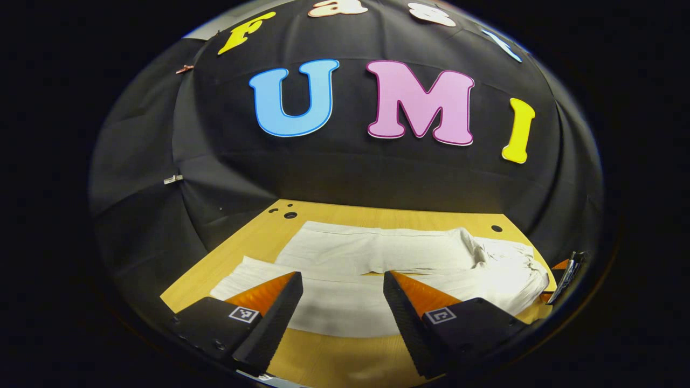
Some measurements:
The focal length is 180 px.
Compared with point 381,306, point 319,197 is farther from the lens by 455 mm.
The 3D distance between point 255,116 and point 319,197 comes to 462 mm.
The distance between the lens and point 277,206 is 761 mm.
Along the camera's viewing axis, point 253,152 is 617 mm out.
